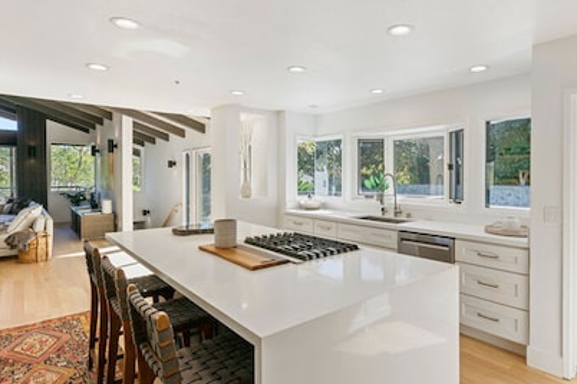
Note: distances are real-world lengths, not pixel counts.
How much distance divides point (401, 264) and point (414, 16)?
4.62 feet

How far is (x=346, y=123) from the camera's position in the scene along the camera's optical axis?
486cm

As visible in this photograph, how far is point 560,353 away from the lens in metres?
2.30

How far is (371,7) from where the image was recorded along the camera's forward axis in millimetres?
1869

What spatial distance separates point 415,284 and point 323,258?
1.91 feet

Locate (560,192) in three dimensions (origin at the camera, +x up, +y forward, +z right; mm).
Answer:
(-3, 2223, 1860)

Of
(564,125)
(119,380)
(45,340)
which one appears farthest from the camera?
(45,340)

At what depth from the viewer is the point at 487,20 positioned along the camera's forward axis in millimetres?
1950

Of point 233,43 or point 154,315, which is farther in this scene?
point 233,43

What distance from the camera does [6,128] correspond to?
9853 mm

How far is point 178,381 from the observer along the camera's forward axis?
4.40ft

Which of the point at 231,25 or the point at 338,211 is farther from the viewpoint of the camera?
the point at 338,211

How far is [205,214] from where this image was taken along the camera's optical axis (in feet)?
24.7

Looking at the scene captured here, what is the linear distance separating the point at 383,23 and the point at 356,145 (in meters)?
2.77

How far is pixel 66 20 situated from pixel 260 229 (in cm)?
189

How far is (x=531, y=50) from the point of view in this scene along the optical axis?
2349 mm

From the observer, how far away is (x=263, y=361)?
3.63 ft

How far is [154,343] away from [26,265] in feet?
18.5

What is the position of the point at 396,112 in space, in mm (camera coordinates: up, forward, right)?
(975, 4173, 1347)

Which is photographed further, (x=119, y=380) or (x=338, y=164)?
(x=338, y=164)

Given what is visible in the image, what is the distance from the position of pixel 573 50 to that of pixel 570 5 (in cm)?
55

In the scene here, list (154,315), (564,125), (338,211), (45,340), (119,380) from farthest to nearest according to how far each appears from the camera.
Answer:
(338,211)
(45,340)
(119,380)
(564,125)
(154,315)

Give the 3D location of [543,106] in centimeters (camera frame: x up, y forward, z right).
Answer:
(60, 227, 179)
